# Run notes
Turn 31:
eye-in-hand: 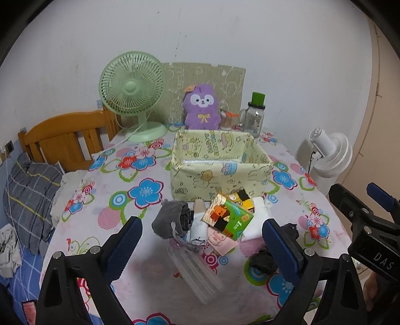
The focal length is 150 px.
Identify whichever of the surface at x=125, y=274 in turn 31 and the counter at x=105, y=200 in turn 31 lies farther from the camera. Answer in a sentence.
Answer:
That would be the counter at x=105, y=200 in turn 31.
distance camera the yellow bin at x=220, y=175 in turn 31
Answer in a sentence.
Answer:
I'd say 27 cm.
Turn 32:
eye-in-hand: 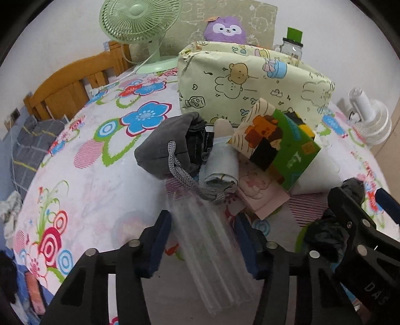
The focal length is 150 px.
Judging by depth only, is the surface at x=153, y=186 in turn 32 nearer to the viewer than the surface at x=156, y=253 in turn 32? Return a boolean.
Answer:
False
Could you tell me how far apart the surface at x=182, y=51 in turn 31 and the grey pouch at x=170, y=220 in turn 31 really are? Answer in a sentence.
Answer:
It comes to 63 cm.
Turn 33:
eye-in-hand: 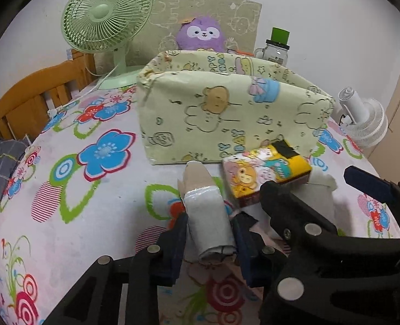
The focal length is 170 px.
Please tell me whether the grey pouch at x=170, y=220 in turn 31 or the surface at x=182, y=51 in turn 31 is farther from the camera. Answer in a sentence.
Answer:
That would be the surface at x=182, y=51 in turn 31.
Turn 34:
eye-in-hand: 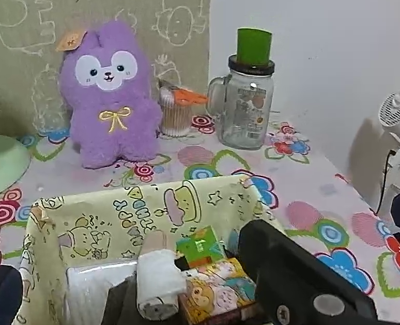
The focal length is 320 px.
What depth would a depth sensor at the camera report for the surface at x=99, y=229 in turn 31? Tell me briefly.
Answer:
About 24 cm.
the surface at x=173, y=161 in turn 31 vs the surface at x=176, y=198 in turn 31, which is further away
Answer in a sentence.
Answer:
The surface at x=176, y=198 in turn 31 is farther.
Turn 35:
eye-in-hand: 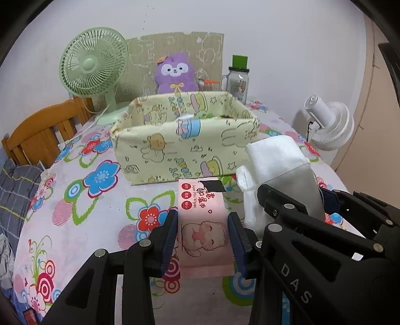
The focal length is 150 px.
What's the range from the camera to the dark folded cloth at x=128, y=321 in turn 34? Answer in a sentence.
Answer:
I'd say 21 cm.
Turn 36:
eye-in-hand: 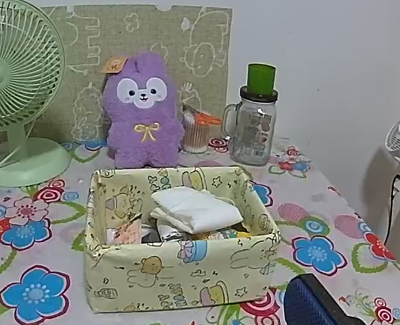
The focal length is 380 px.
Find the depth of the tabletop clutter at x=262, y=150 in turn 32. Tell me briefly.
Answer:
About 12 cm from the camera.
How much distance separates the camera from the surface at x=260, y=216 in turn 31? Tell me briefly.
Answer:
27 cm from the camera.
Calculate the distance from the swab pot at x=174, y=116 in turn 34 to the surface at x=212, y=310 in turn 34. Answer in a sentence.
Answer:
It's about 37 cm.
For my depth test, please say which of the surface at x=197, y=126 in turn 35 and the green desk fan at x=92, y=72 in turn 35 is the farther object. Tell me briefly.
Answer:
Farther: the green desk fan at x=92, y=72 in turn 35
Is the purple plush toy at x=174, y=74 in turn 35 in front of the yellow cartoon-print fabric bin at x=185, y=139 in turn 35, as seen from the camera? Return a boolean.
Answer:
False
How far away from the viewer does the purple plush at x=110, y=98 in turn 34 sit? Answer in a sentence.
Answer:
The purple plush at x=110, y=98 in turn 34 sits about 43 cm away.
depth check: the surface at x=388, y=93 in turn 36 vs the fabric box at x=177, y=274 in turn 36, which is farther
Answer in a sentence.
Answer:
The surface at x=388, y=93 in turn 36 is the farther one.
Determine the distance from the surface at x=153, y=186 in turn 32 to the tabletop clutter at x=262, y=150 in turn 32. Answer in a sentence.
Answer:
That's roughly 11 cm.
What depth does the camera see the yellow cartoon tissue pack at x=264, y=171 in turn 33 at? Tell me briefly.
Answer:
Approximately 14 cm.
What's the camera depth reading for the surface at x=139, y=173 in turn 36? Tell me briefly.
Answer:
About 47 cm.
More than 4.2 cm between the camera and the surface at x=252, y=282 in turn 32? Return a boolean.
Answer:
True
